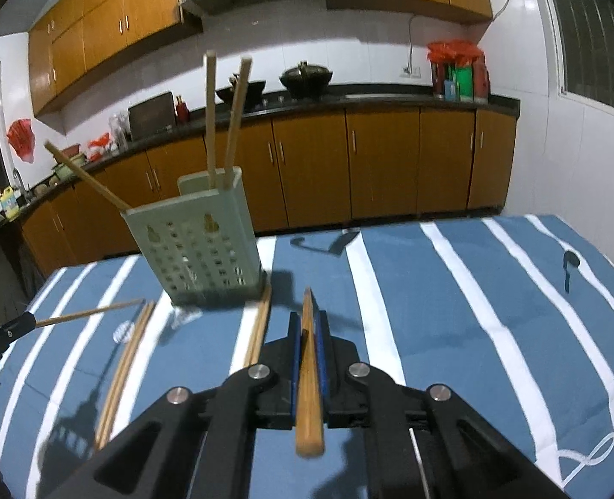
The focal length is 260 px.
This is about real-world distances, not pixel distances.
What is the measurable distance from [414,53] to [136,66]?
2.154 meters

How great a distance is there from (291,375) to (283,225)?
5.059 ft

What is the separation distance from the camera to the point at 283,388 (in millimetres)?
69

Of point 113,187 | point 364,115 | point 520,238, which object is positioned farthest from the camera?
point 113,187

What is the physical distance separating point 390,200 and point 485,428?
5.198ft

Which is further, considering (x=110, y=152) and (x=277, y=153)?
(x=110, y=152)

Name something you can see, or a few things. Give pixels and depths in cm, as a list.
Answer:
- chopstick [309,388]: 7.2 cm

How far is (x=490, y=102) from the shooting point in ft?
4.429

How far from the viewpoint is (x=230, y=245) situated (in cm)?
26.2

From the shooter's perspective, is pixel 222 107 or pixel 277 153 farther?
pixel 222 107

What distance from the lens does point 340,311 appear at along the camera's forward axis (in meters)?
0.282

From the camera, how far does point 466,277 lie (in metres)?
0.297

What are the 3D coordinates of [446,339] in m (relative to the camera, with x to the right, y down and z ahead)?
(0.142, 0.090, 0.228)

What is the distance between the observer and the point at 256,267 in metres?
0.302

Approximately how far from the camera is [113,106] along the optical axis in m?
1.515

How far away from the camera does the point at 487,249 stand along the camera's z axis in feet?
1.109

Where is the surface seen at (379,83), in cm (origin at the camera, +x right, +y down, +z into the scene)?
(52.6, -121.0, 157.8)

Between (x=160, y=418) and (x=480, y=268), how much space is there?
14.91 inches
